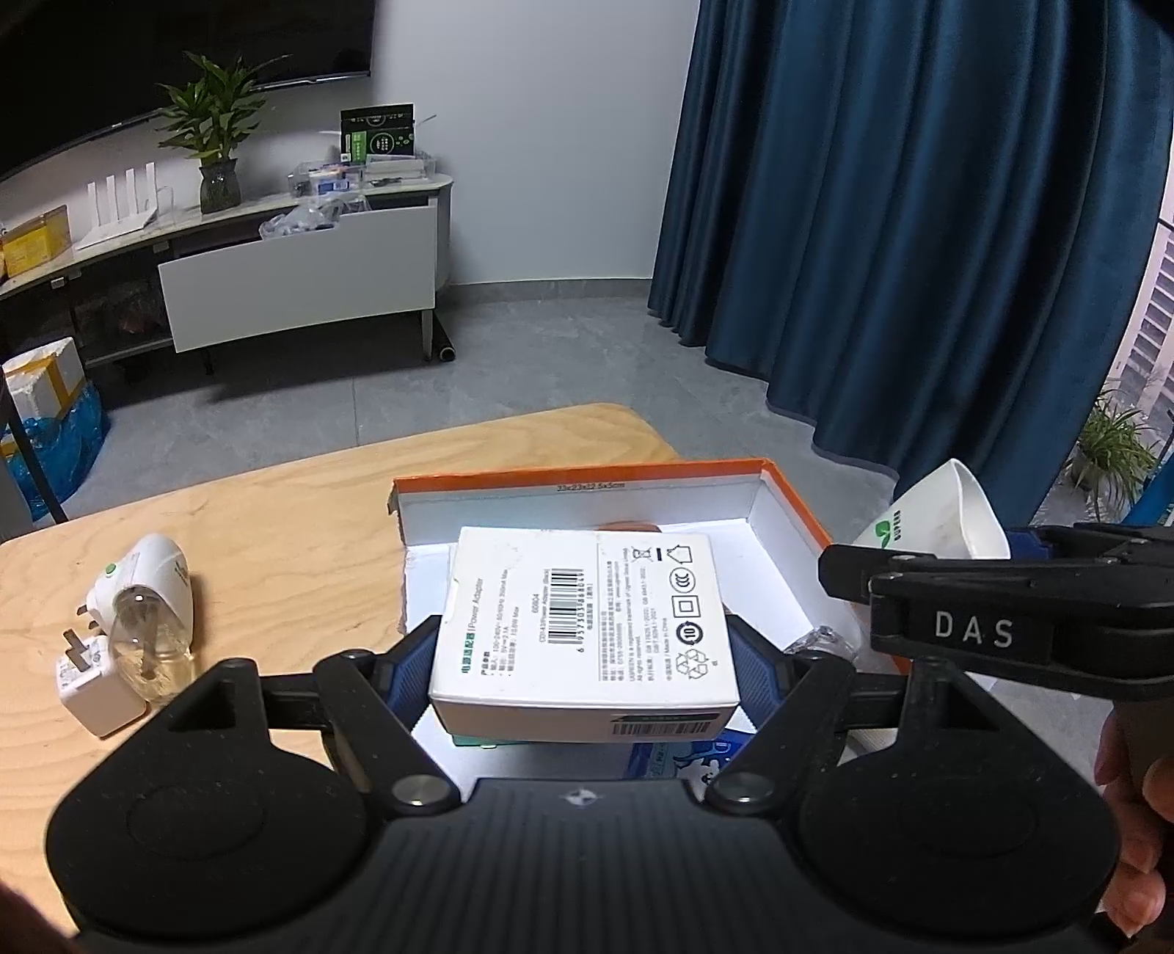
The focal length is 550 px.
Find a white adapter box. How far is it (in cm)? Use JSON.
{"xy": [588, 624], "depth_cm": 13.4}
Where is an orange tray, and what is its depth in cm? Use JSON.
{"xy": [793, 500], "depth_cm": 30.9}
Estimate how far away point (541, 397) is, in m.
1.205
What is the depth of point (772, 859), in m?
0.047
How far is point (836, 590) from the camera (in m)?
0.173
